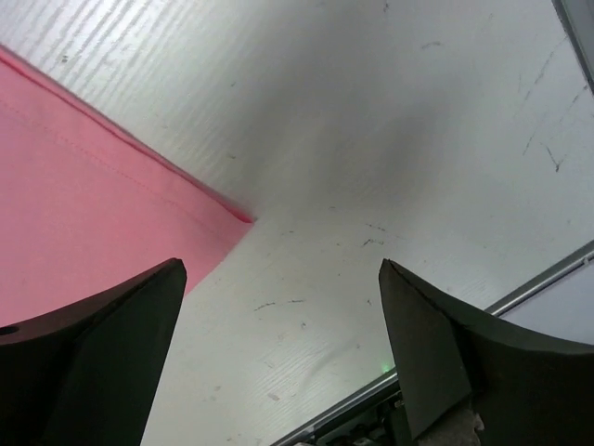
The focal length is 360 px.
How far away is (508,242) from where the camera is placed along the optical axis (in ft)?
0.828

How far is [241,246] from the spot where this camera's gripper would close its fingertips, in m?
0.080

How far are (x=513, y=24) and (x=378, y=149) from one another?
85 mm

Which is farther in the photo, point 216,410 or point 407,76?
point 216,410

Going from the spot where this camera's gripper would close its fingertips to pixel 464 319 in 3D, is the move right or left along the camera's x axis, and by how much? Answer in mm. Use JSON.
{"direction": "right", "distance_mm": 47}

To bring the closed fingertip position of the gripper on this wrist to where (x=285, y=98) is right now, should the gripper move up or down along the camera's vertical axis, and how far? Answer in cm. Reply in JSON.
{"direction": "up", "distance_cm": 8.0}

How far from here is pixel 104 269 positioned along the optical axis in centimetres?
22.1

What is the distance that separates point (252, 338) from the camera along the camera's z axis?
0.274 metres

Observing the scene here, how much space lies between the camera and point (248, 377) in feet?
0.986

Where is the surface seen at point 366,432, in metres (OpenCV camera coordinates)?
(0.071, 0.209, 0.370)

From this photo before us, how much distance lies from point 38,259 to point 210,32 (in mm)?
163

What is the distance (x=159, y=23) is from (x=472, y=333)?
165mm

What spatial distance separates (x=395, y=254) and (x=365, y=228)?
33 mm

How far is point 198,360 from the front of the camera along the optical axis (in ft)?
0.919

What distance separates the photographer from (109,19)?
0.496 feet

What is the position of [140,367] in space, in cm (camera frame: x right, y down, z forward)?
(-4.7, 4.2, 10.9)

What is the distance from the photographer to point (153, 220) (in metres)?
0.207

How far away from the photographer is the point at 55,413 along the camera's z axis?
71 mm

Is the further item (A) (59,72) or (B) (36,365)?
(A) (59,72)

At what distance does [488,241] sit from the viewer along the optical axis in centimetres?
24.9

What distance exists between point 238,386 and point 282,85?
0.245m

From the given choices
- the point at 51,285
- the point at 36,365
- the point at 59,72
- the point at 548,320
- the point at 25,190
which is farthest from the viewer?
the point at 548,320

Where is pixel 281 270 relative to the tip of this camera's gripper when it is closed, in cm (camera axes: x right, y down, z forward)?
(-0.4, 1.1, 9.1)

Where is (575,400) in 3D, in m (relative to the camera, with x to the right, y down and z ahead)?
(0.040, 0.024, 0.051)

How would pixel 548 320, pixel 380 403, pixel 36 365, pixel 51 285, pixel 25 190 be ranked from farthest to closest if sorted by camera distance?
pixel 380 403
pixel 548 320
pixel 51 285
pixel 25 190
pixel 36 365

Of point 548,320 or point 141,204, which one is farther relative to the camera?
point 548,320

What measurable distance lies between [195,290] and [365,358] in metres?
0.156
